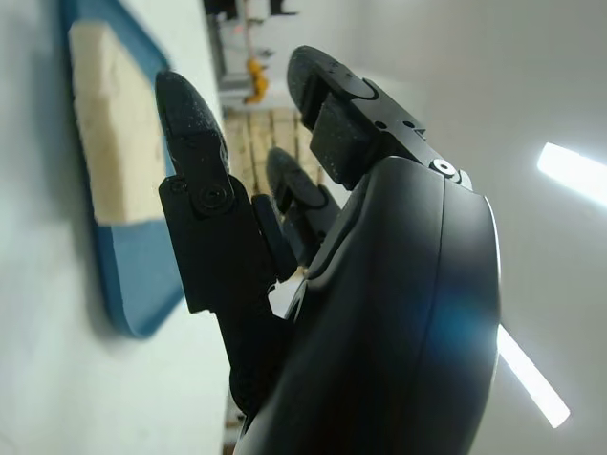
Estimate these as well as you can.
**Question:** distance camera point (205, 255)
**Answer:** approx. 0.073 meters

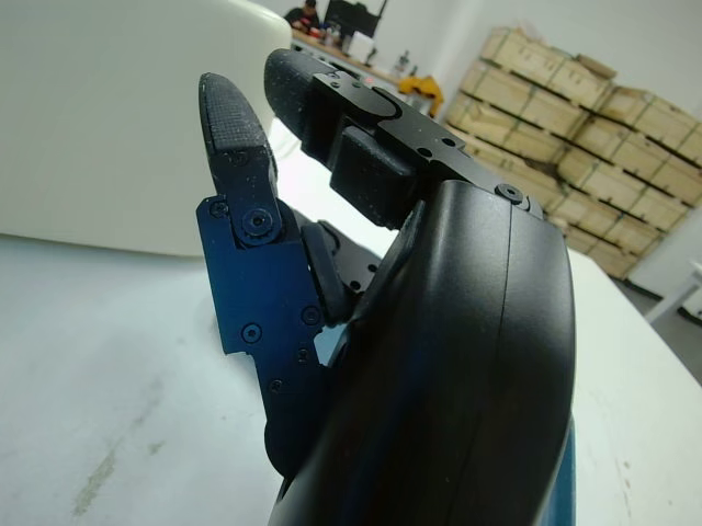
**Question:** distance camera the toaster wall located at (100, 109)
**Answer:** approx. 0.165 meters

